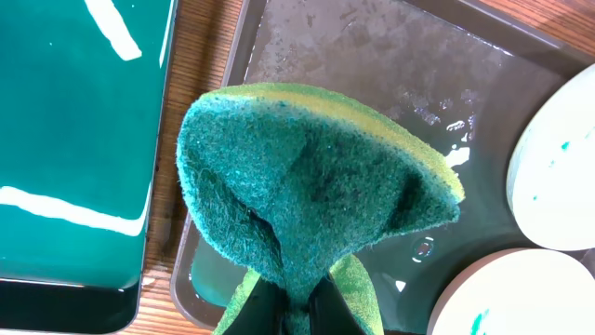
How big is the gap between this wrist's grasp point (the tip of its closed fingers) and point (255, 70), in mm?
147

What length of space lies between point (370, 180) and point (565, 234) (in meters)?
0.32

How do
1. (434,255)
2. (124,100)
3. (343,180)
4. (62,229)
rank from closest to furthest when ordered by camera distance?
(343,180) < (124,100) < (62,229) < (434,255)

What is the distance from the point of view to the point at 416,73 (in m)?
0.22

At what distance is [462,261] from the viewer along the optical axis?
287 mm

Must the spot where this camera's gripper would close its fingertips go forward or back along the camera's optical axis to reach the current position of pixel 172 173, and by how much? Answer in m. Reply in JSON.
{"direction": "forward", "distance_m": 0.120}

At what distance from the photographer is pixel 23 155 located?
195mm

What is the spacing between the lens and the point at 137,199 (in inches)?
8.50

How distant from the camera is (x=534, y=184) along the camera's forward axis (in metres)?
0.26

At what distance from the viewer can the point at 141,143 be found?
0.667 feet

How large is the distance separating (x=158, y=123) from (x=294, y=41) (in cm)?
10.5

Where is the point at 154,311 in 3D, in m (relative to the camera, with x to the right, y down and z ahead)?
(-0.121, 0.120, 0.252)

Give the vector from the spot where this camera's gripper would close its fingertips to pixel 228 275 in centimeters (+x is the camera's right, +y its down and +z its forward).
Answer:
(-5.7, 5.6, 15.6)

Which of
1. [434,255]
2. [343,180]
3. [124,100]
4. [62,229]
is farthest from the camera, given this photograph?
[434,255]

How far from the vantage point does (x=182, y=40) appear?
0.618ft

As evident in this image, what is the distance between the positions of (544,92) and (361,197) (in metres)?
0.26

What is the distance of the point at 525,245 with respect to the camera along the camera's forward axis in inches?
11.50

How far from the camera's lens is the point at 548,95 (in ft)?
0.79

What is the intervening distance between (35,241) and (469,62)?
1.121 ft

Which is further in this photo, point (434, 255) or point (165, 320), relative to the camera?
point (434, 255)

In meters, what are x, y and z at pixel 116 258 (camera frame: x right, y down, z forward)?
(-0.138, 0.068, 0.228)

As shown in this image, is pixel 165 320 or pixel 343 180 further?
pixel 165 320

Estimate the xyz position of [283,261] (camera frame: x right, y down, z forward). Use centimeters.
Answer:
(-0.4, 2.3, 7.4)

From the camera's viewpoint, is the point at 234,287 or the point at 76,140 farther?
the point at 234,287

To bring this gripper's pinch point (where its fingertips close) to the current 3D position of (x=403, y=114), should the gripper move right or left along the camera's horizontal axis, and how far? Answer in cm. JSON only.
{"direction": "right", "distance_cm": 8.0}

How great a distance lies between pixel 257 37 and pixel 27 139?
162 millimetres
